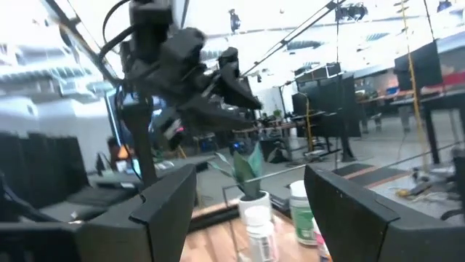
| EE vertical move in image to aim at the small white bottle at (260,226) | Down |
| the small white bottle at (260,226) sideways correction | Right: 4.0 centimetres |
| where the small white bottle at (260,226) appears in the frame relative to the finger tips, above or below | Below |
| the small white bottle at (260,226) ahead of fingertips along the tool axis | 22.9 centimetres |
